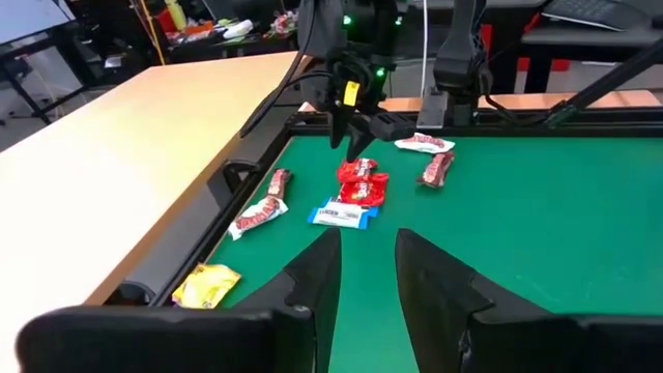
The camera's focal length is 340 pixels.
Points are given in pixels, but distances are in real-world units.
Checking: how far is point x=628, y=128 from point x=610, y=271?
12 in
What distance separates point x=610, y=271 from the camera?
15 in
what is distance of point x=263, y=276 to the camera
18 in
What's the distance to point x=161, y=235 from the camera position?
23 in
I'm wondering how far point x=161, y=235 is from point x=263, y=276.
9 in
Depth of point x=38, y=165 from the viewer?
34 in
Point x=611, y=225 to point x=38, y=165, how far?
47 in
